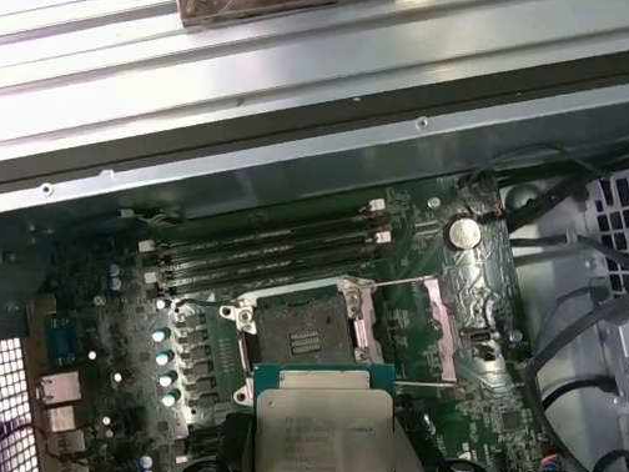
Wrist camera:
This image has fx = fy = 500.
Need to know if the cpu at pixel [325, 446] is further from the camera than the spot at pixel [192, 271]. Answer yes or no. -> No.
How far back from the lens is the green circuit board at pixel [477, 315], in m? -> 0.324
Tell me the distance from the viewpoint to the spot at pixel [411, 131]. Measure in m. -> 0.181
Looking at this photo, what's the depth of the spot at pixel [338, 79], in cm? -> 36.2
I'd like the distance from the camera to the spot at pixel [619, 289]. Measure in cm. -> 32.5
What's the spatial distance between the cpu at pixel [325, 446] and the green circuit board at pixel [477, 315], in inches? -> 7.9
